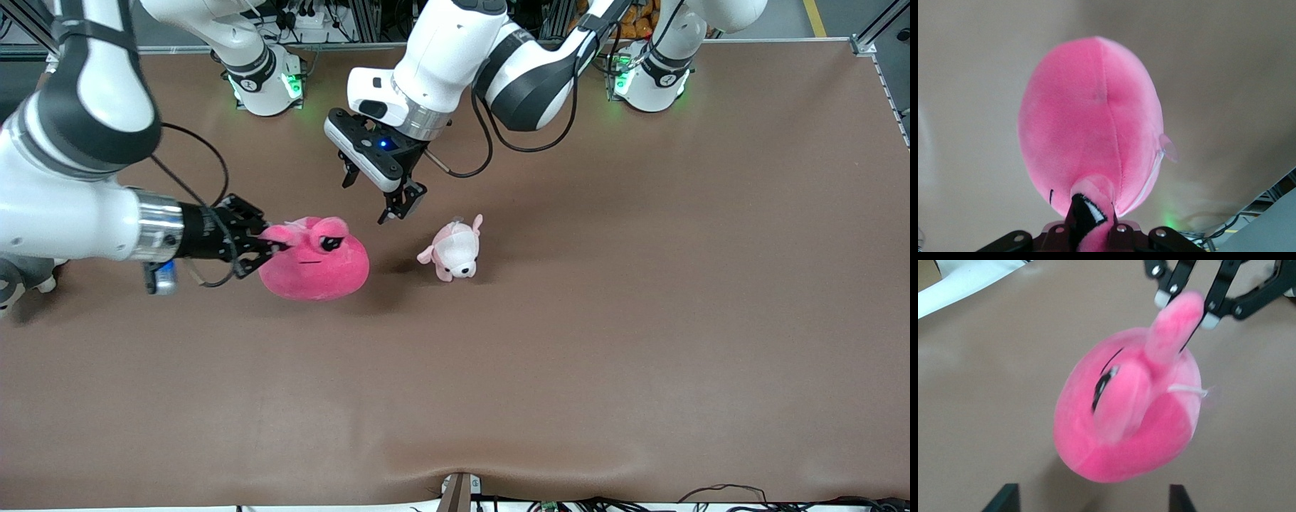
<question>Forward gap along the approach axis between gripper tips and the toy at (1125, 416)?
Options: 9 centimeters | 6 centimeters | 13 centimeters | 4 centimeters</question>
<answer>4 centimeters</answer>
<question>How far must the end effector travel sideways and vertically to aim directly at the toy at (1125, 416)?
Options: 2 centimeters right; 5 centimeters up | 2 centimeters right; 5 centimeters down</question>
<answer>2 centimeters right; 5 centimeters up</answer>
